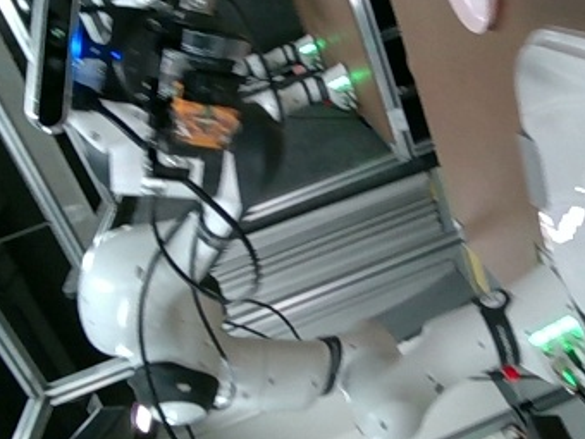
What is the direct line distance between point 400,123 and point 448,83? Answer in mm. around 1065 millimetres
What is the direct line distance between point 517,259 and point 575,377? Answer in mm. around 290 millimetres
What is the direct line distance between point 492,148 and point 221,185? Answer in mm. around 674 millimetres
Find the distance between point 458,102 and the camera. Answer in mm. around 1251 millimetres
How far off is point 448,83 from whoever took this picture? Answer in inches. around 50.2 inches
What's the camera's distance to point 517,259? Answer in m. around 1.265 metres
